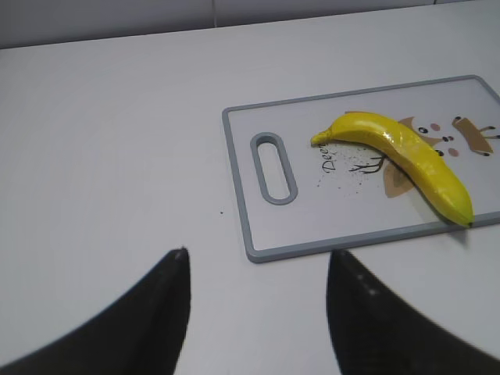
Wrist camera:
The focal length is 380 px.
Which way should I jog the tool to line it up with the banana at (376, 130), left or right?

Right.

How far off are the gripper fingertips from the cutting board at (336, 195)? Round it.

12 inches.

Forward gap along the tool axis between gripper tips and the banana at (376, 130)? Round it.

13 inches.

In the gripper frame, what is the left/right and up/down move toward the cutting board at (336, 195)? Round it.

Right: 3 inches; down: 4 inches.

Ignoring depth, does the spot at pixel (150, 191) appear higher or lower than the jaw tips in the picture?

Higher.

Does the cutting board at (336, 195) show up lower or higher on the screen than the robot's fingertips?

Higher.

